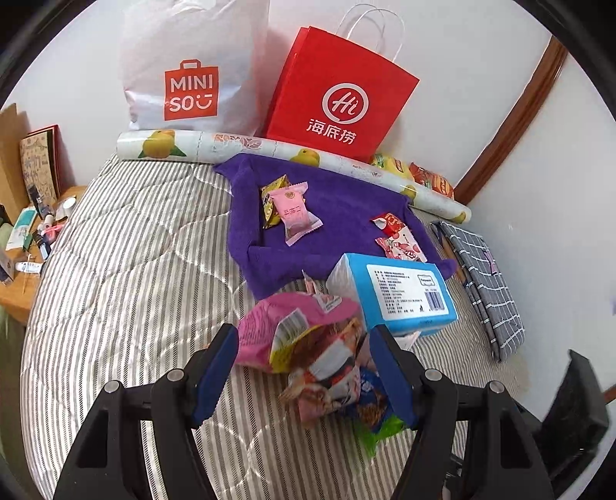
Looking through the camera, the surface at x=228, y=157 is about thirty-three centimetres away.
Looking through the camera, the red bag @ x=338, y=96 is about thirty-three centimetres away.
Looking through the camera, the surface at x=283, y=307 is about seventeen centimetres away.
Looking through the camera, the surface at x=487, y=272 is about forty-six centimetres away.
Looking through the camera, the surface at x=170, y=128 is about twenty-nine centimetres away.
